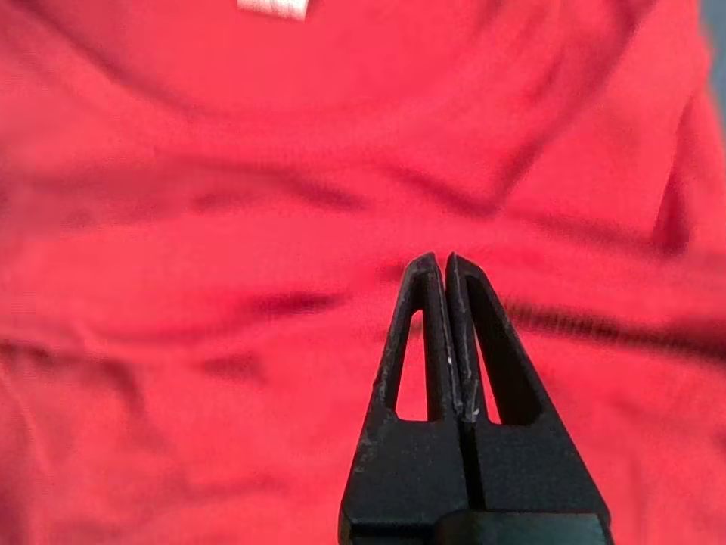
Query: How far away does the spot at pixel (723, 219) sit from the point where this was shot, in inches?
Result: 6.3 in.
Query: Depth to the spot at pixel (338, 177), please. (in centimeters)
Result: 17.6 cm.
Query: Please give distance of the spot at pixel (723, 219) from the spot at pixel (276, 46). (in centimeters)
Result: 17.1 cm.
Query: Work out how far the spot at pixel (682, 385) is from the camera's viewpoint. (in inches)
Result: 6.7 in.
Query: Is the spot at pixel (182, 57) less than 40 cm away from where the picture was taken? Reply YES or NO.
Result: YES.
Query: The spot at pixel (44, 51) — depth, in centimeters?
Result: 17.8 cm.
